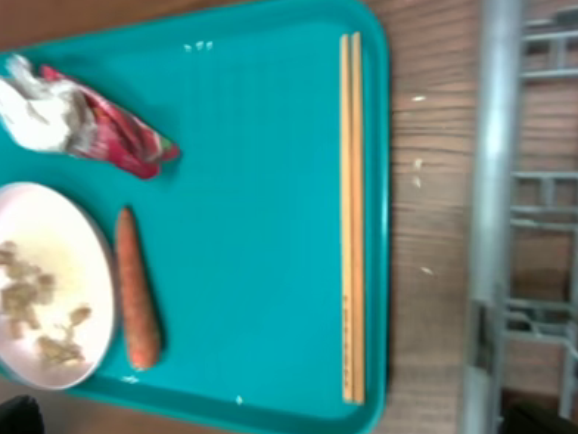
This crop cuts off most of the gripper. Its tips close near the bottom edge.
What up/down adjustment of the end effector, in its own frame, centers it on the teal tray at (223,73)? Up by 1.7 inches.
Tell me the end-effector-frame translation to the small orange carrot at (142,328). Left by 4.0 inches / down by 5.6 inches / forward by 9.5 inches.
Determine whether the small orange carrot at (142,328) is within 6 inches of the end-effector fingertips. No.
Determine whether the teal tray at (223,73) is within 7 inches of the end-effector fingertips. No.
